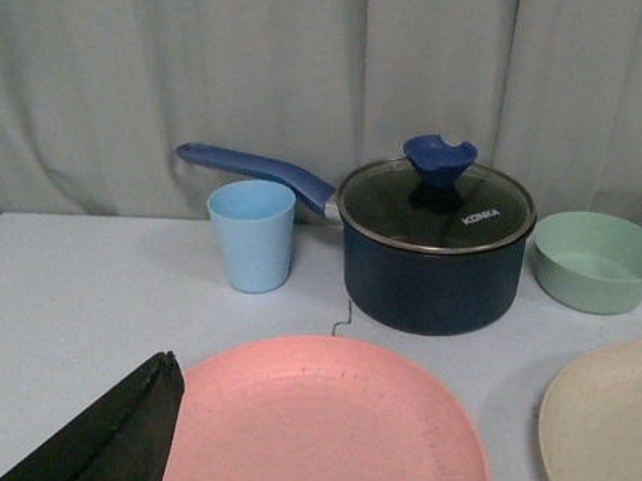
Starting from the current fingertip position, how should the arm move in the gripper frame to reach the pink plate at (x=314, y=462)? Give it in cm. No need to be exact. Answer in JSON. Positive means left and down and forward.
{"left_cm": 4, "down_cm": 25, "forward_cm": 18}
